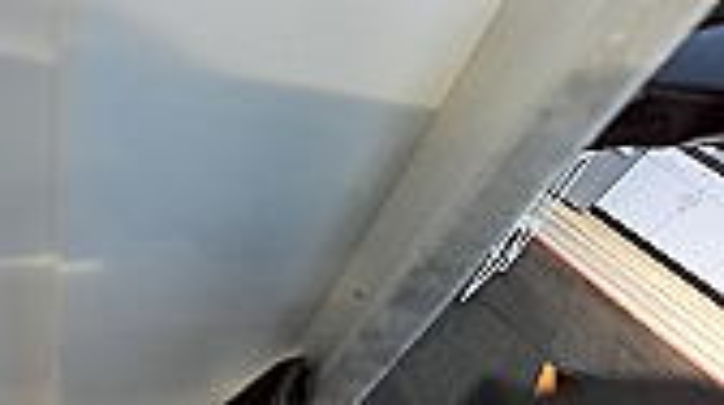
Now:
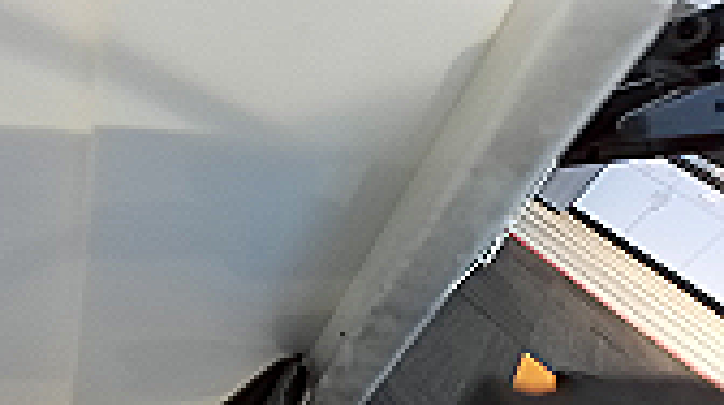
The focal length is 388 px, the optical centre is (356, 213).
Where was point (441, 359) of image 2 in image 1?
[461, 369]
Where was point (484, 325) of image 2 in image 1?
[505, 332]
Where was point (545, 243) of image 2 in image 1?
[566, 244]
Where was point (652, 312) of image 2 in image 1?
[677, 320]
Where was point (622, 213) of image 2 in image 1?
[648, 215]
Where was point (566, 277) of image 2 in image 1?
[588, 281]
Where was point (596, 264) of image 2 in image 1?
[620, 269]
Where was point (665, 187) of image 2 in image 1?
[697, 190]
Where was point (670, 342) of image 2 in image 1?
[694, 352]
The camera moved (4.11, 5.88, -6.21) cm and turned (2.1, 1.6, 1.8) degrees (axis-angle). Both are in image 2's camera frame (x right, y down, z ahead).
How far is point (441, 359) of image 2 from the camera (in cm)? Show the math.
Match in image 1: (461, 369)
Lens distortion: small
Corrected for the turn = (461, 369) rotated by (-2.1, -1.6, -1.8) degrees = (456, 381)
Disparity in y = 381 - 359 = 22 px
Pixels from centre = 381 - 213 = 168 px
Depth = (focal length * move down - pixels from centre * move ahead) / disparity = (388 * 5.88 - 168 * (-6.21)) / 22 = (2281.44 - (-1043.28)) / 22 = 3324.72 / 22 = 151.1 cm
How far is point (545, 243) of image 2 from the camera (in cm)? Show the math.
Match in image 1: (566, 244)
Lens distortion: small
Corrected for the turn = (566, 244) rotated by (-2.1, -1.6, -1.8) degrees = (554, 251)
Disparity in x = 554 - 545 = 9 px, too small to triangulate
Depth by eye ≈ 292.4 cm
